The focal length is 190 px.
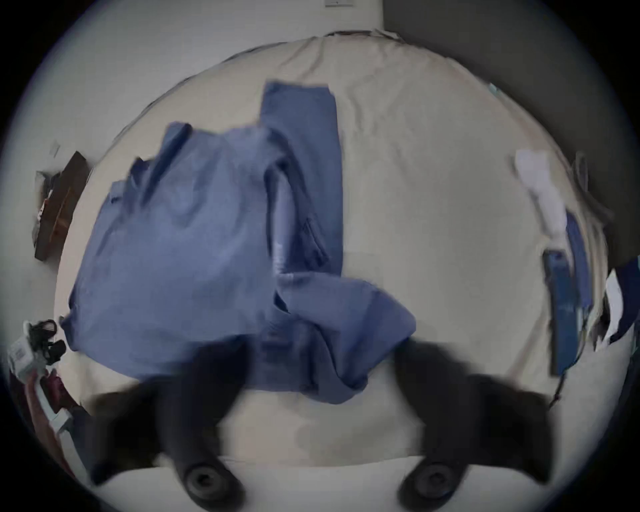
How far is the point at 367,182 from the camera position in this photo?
0.524 feet

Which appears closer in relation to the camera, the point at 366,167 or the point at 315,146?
the point at 366,167

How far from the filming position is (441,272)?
0.131 meters

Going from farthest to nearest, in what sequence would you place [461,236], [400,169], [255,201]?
[255,201], [400,169], [461,236]

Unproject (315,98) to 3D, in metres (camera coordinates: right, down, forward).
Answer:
(-0.006, -0.246, 0.229)

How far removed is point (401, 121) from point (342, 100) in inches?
3.54

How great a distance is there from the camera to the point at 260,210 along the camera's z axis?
180mm

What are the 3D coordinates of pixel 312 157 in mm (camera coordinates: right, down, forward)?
(-8, -111, 194)

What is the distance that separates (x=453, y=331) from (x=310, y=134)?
0.838 feet

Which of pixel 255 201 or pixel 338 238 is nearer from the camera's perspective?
pixel 338 238

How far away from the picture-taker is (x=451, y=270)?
0.130 metres

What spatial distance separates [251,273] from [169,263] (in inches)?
5.10

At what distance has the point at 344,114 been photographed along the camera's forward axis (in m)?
0.197

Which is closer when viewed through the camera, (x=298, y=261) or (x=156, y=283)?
(x=298, y=261)

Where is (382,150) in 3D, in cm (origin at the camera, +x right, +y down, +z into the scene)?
(6.5, -11.0, 17.1)

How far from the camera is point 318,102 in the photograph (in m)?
0.227

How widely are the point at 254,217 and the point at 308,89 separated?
0.827 feet

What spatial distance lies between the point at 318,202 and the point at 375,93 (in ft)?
0.727

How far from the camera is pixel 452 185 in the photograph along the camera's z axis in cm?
15.0

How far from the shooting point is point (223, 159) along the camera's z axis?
0.218 m

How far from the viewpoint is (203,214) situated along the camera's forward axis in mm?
199

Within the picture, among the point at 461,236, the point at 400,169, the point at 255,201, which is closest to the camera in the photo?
the point at 461,236

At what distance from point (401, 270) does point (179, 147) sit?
0.406m
